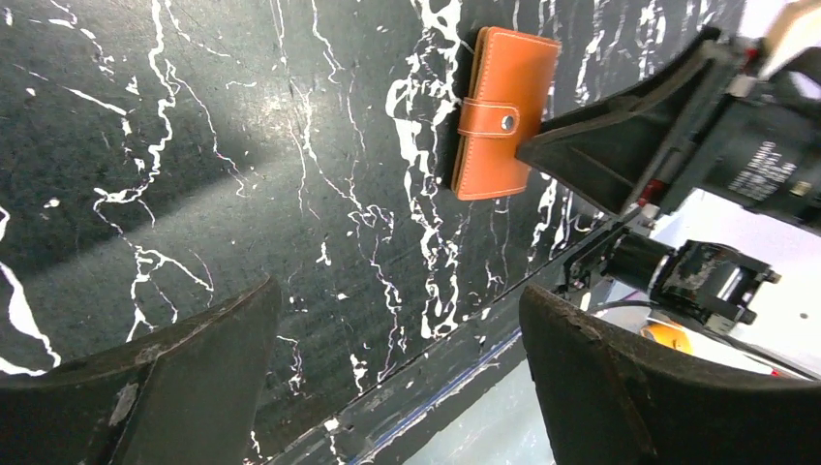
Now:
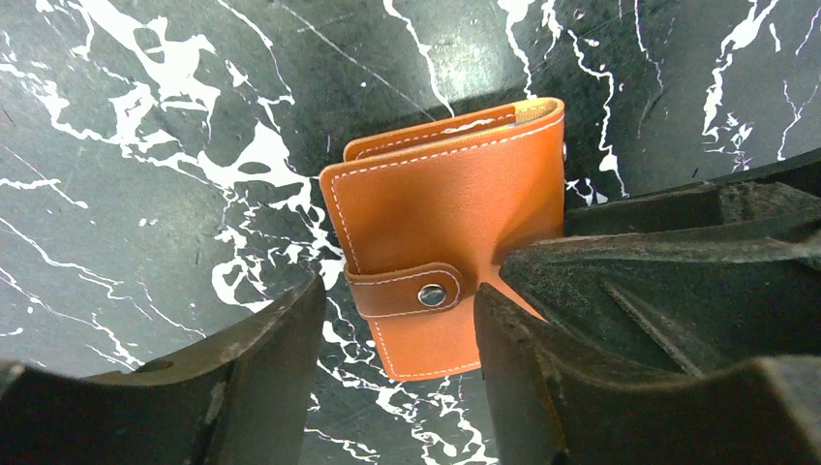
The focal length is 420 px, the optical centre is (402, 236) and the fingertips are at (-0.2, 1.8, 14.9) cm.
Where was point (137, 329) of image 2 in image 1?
[327, 116]
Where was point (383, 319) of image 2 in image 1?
[480, 136]
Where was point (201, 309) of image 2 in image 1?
[372, 113]
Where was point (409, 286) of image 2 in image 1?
[503, 112]
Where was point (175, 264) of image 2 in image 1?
[378, 68]
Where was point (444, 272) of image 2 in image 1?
[515, 110]
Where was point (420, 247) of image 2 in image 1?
[511, 91]
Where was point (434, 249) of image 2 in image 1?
[515, 95]
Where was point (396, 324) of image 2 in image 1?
[483, 143]
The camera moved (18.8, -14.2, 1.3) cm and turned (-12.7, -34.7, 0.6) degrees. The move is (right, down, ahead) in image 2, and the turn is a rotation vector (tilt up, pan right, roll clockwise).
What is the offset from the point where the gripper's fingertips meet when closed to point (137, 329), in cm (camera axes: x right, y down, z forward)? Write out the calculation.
Match in image 1: (327, 116)
Lens distortion: small
Without the rotation = (327, 116) rotated by (12.7, 34.7, -0.6) degrees = (599, -13)
Shift in x = 599 - 137 = 462 px
Pixels from centre = 599 - 402 = 197 px
Depth = (focal length · move right - pixels from centre · move ahead) / shift = (420 · 18.8 - 197 · 1.3) / 462 = (7896 - 256.1) / 462 = 7639.9 / 462 = 16.5 cm
Right of the camera = (x - centre x) · depth / focal length = (137 - 402) · 16.5 / 420 = -10.4 cm
Down from the camera = (y - centre y) · depth / focal length = (329 - 236) · 16.5 / 420 = 3.7 cm
From the fingertips = (right, down, depth) - fingertips = (-10.4, 3.7, 16.5) - (-0.2, 1.8, 14.9) = (-10.2, 1.9, 1.6) cm
Would closing now pinch that exact spot? no
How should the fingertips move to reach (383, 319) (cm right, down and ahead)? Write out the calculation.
Match in image 1: (480, 136)
Lens distortion: small
Without the rotation = (480, 136) rotated by (12.7, 34.7, -0.6) degrees = (856, -45)
Shift in x = 856 - 383 = 473 px
Pixels from centre = 856 - 402 = 454 px
Depth = (focal length · move right - pixels from centre · move ahead) / shift = (420 · 18.8 - 454 · 1.3) / 473 = (7896 - 590.2) / 473 = 7305.8 / 473 = 15.4 cm
Right of the camera = (x - centre x) · depth / focal length = (383 - 402) · 15.4 / 420 = -0.7 cm
Down from the camera = (y - centre y) · depth / focal length = (319 - 236) · 15.4 / 420 = 3.0 cm
From the fingertips = (right, down, depth) - fingertips = (-0.7, 3.0, 15.4) - (-0.2, 1.8, 14.9) = (-0.5, 1.2, 0.5) cm
Would closing now pinch that exact spot? maybe
